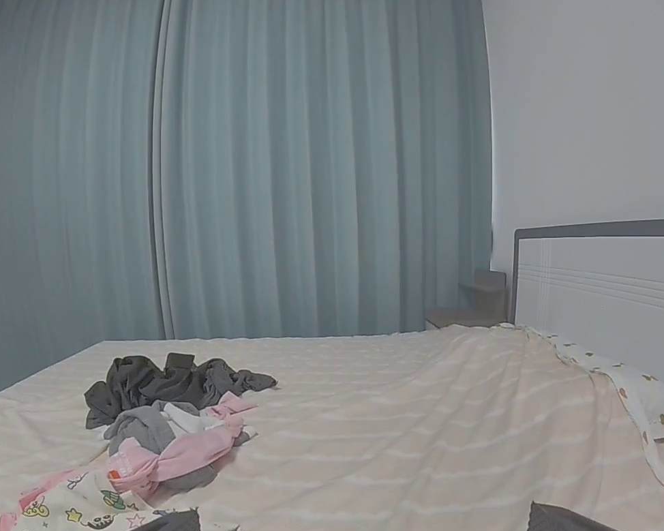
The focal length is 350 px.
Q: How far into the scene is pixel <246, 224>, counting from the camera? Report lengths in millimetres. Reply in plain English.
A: From the viewpoint of this photo, pixel <246, 224> is 1767mm away.
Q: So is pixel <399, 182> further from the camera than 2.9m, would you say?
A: no
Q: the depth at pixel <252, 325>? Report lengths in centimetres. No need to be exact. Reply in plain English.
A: Pixel <252, 325> sits 178cm from the camera.
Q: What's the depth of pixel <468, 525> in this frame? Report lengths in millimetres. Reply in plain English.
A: From where the picture was taken, pixel <468, 525> is about 362mm away.
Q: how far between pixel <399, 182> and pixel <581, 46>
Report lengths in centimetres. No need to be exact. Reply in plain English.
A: Pixel <399, 182> and pixel <581, 46> are 101cm apart.
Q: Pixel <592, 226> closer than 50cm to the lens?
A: no
